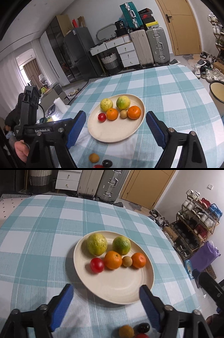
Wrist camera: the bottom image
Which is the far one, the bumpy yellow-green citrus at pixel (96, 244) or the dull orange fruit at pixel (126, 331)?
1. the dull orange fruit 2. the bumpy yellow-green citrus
2
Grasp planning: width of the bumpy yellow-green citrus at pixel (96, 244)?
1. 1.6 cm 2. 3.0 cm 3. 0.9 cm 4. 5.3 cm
4
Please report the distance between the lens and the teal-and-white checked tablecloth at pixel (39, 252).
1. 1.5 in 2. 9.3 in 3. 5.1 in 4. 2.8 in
2
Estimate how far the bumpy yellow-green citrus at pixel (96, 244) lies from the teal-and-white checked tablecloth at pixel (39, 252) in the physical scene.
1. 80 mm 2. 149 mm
2
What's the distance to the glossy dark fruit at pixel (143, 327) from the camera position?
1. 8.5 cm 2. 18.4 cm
2
